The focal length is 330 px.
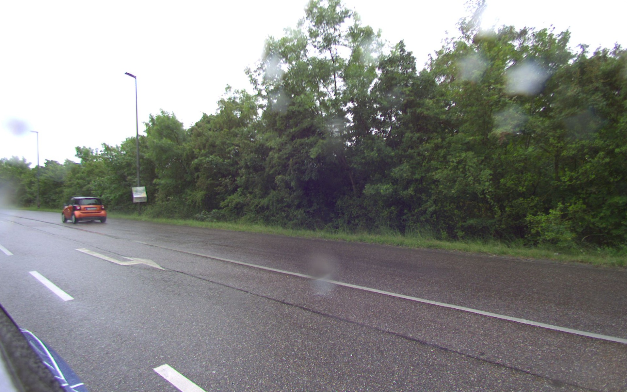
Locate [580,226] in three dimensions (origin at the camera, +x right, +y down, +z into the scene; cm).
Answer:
(663, 74, 794)

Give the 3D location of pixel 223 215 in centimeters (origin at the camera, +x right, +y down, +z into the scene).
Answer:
(-480, 111, 1832)

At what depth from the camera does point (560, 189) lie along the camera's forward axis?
29.5 ft

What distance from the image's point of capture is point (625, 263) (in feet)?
20.7

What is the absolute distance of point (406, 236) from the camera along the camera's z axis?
1082 cm

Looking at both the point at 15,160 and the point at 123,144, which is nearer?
the point at 123,144

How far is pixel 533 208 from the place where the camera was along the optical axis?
28.7ft

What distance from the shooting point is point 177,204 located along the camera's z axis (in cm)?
2047

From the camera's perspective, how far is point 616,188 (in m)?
8.03

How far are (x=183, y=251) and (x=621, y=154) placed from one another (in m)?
11.2

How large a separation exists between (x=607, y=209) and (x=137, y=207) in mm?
24890

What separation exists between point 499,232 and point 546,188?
1644mm

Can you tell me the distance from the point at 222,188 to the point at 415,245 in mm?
11836

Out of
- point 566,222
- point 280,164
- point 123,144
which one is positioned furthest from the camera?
point 123,144

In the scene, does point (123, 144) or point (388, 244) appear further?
point (123, 144)

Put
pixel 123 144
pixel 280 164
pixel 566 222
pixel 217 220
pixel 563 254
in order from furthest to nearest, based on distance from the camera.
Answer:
pixel 123 144, pixel 217 220, pixel 280 164, pixel 566 222, pixel 563 254

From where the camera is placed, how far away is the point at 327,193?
1644cm

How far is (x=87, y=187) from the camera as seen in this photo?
32.3 metres

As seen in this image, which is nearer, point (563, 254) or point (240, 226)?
point (563, 254)

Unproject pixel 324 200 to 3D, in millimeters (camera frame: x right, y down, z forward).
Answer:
(789, 260, 15865)

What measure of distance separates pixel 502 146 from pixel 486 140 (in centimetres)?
68

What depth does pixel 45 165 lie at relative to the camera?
168 feet

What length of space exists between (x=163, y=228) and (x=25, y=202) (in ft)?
156
